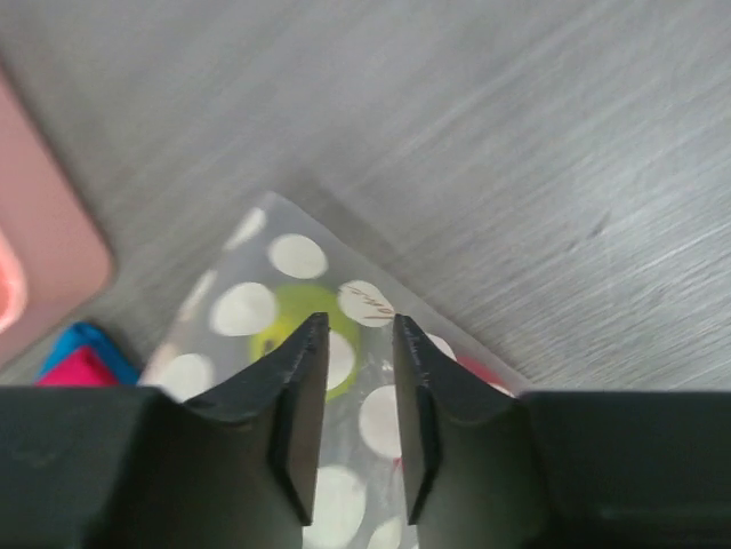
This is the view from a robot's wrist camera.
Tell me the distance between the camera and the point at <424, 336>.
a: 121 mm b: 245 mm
a
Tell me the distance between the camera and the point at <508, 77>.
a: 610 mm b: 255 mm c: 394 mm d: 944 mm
b
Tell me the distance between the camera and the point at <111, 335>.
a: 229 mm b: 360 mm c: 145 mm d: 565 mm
b
